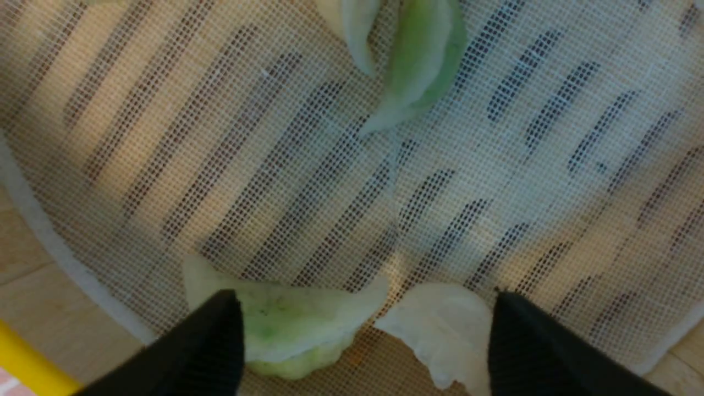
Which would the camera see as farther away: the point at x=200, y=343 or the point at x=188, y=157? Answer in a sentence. That would be the point at x=188, y=157.
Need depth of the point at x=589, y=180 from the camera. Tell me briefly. Around 14 centimeters.
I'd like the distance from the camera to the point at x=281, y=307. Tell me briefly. Maybe 14 centimeters.
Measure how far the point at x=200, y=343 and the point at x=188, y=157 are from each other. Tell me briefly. About 6 centimeters, straight-line.
